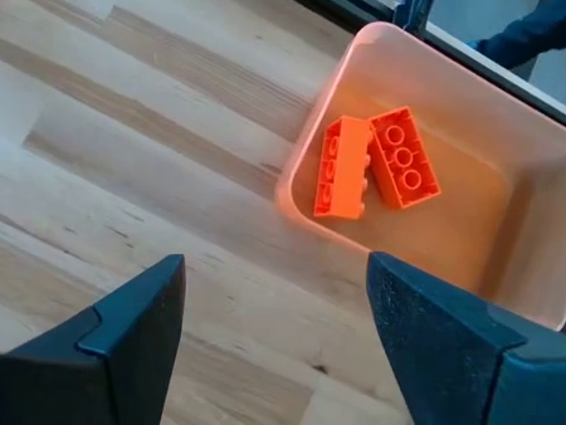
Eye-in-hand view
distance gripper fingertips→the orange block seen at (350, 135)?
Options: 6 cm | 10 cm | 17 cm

17 cm

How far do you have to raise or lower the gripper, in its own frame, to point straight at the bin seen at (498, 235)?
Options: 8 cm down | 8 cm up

8 cm down

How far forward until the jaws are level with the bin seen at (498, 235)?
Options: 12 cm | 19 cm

19 cm

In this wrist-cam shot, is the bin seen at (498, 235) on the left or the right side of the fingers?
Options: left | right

right

